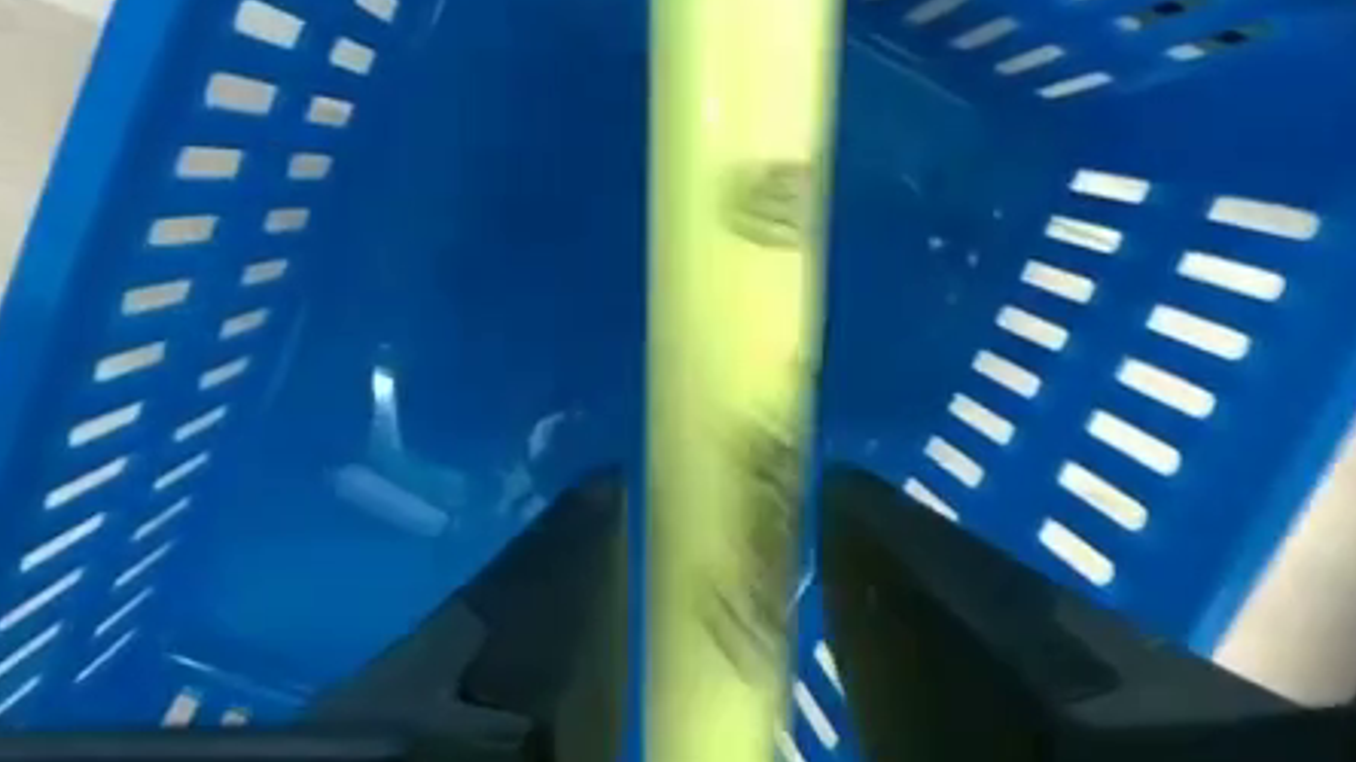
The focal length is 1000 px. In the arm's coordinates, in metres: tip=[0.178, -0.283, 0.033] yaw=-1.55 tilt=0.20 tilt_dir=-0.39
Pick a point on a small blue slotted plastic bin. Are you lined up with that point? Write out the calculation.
Small blue slotted plastic bin: pixel (321, 355)
Spot straight below the gripper: (743, 513)
Gap right in the picture ≈ -0.055 m
Gap up in the picture ≈ 0.010 m
Picture right, in the arm's axes = (cos(yaw), sin(yaw)) = (cos(-1.55), sin(-1.55)) = (0.021, -1.000)
Picture up, in the arm's axes = (-sin(yaw), cos(yaw)) = (1.000, 0.021)
Move = gap right × picture right + gap up × picture up = -0.055 × (0.021, -1.000) + 0.010 × (1.000, 0.021) = (0.009, 0.055) m
New position = tip + move = (0.178, -0.283) + (0.009, 0.055) = (0.187, -0.228) m
Distance to move = √(0.009² + 0.055²) = 0.056 m
Lined up (within 0.02 m)? 0.056 ≥ 0.02, so no
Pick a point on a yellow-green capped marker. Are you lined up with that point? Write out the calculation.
Yellow-green capped marker: pixel (729, 263)
Spot straight below the gripper: (743, 513)
Gap right in the picture ≈ -0.003 m
Gap up in the picture ≈ 0.028 m
Picture right, in the arm's axes = (cos(yaw), sin(yaw)) = (cos(-1.55), sin(-1.55)) = (0.021, -1.000)
Picture up, in the arm's axes = (-sin(yaw), cos(yaw)) = (1.000, 0.021)
Move = gap right × picture right + gap up × picture up = -0.003 × (0.021, -1.000) + 0.028 × (1.000, 0.021) = (0.028, 0.004) m
New position = tip + move = (0.178, -0.283) + (0.028, 0.004) = (0.206, -0.279) m
Distance to move = √(0.028² + 0.004²) = 0.028 m
Lined up (within 0.02 m)? 0.028 ≥ 0.02, so no
